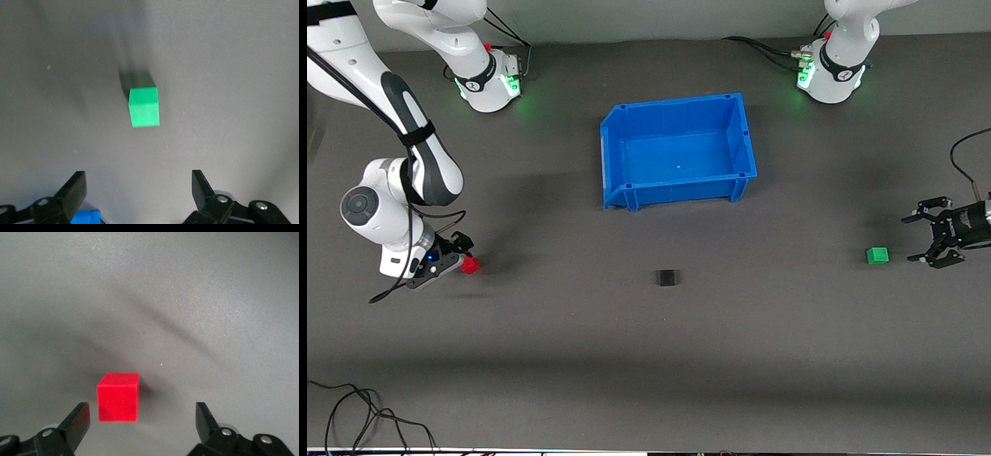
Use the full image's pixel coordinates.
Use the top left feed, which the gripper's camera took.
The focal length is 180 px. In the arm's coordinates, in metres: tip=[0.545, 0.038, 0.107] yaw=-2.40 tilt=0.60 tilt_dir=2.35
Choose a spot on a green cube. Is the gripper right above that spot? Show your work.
Green cube: pixel (144, 107)
Going straight down, the gripper lands at: (140, 121)
Offset right in the picture: about 0.006 m
Offset up in the picture: about 0.022 m
Picture right, in the arm's axes = (cos(yaw), sin(yaw)) = (cos(-2.40), sin(-2.40)) = (-0.737, -0.675)
Picture up, in the arm's axes = (-sin(yaw), cos(yaw)) = (0.675, -0.737)
Move = offset right * picture right + offset up * picture up = 0.006 * (-0.737, -0.675) + 0.022 * (0.675, -0.737) = (0.010, -0.020) m
Target = tip + move = (0.545, 0.038) + (0.010, -0.020) = (0.555, 0.018) m
Length of the move = sqrt(0.010^2 + (-0.020)^2) = 0.022 m
Lined up (within 0.02 m)? 0.022 >= 0.02, so no
